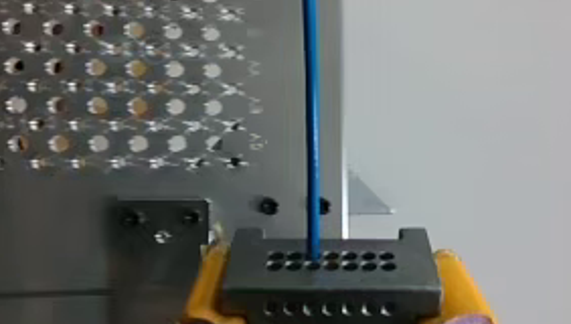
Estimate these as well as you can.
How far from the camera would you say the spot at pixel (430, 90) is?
37.4cm
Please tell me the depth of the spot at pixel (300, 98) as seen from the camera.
34.0cm
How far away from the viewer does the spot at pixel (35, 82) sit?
32.7cm
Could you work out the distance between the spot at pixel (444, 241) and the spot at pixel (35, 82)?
25.3cm
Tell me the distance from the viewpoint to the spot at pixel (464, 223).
38.0cm
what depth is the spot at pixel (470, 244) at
38.1cm
